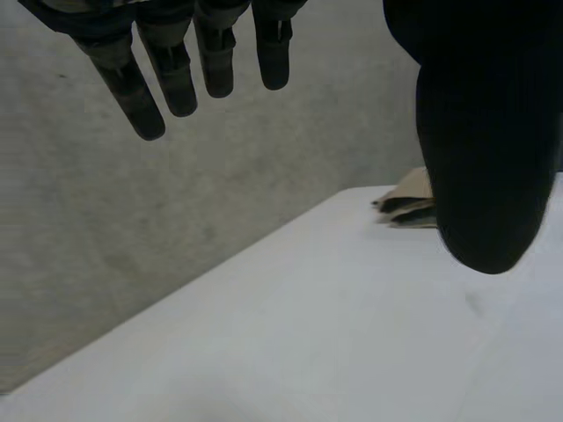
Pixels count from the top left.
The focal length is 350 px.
Distance between point 23,132 and point 141,275 please
Measure in meters.
The distance is about 0.300 m.

Which is farther from the spot the photo was taken from, point 141,275 or point 484,360?
Point 141,275 is the farther one.

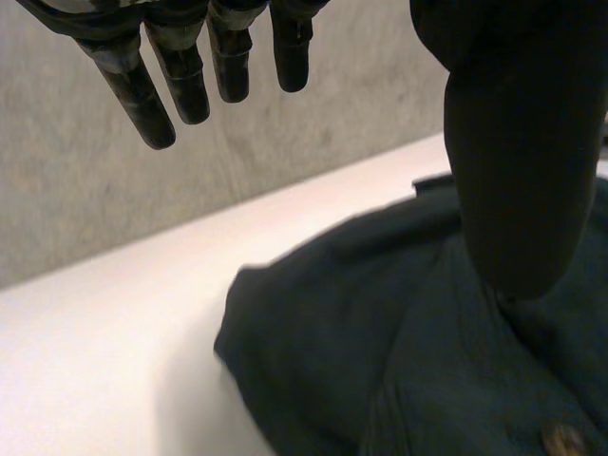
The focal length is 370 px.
Distance between point 229,155 and point 405,143 please
Measure in meters.
The distance is about 0.411 m.

Which is farther from the spot the photo was taken from, point 32,101 or point 229,155?
Point 229,155 is the farther one.

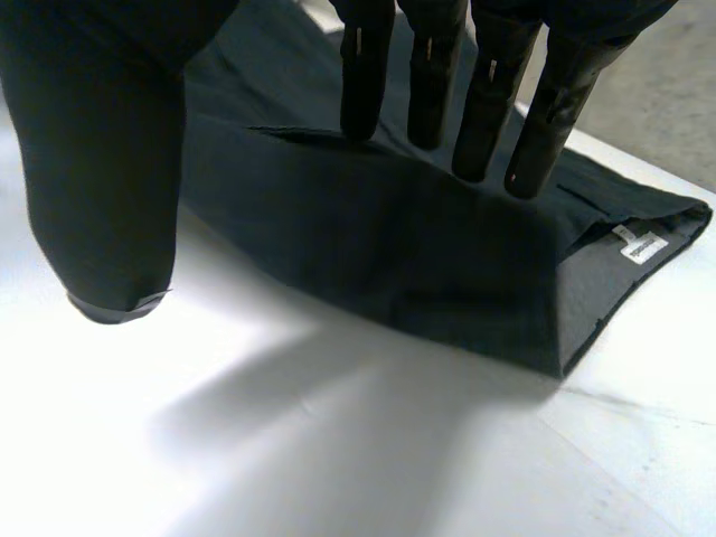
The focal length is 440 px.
Distance between point 562,392 and point 282,320 please
Measure in meters.
The distance is about 0.131 m.

Which is farther from the spot the photo was taken from, point 282,320 or point 610,99?
Point 610,99 is the farther one.

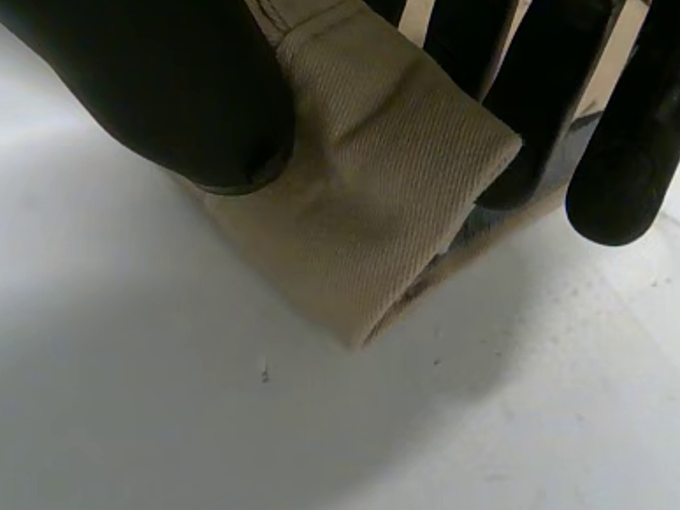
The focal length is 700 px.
Distance between point 643,456 and point 106,315 please
Measure in meters.
The distance is about 0.115 m.

Which is farther from the spot the photo was taken from, point 169,354 or point 643,456?
Point 643,456 is the farther one.

